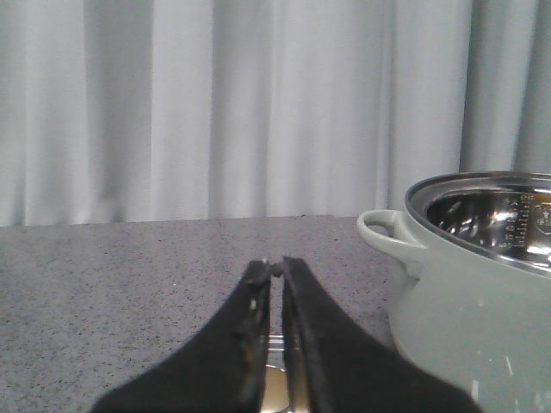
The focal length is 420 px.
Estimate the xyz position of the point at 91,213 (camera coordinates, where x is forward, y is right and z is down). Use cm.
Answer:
(66.6, -28.8, 3.8)

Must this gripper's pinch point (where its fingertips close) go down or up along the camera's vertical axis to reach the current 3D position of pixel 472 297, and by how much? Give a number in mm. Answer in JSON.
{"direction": "down", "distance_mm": 30}

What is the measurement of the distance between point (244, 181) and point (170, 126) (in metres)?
0.145

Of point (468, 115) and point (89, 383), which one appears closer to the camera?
point (89, 383)

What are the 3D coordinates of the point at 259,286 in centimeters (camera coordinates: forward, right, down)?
(9.5, -0.4, 2.2)

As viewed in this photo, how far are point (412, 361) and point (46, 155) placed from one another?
57.8cm

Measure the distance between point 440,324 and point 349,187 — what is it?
1.369 ft

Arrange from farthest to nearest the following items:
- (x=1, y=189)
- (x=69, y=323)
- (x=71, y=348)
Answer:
(x=1, y=189) > (x=69, y=323) > (x=71, y=348)

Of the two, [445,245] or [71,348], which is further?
[71,348]

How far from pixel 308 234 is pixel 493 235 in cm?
26.6

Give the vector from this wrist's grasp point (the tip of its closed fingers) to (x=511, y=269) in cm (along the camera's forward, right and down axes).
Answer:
(11.4, 12.7, 1.0)

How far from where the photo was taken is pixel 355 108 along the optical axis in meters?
0.639

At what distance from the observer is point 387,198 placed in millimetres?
706

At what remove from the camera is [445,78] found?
2.106 feet

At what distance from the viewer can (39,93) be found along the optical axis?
60.8 cm

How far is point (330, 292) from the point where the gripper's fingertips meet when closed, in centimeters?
36.4

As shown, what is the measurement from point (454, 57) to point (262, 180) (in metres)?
0.344

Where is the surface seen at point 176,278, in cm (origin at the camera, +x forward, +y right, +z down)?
(49.9, -11.7, 10.5)

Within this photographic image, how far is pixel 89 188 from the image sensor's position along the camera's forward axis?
2.143 feet

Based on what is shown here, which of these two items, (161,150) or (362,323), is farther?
(161,150)

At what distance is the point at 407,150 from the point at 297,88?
20.5 centimetres

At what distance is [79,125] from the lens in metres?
0.625

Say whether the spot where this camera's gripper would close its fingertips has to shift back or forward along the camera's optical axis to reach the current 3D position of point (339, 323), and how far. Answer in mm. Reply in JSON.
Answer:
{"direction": "back", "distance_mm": 37}

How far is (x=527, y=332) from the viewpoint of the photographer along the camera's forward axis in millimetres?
228

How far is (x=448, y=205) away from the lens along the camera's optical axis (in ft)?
1.290

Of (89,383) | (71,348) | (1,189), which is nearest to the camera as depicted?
(89,383)

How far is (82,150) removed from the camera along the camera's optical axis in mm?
637
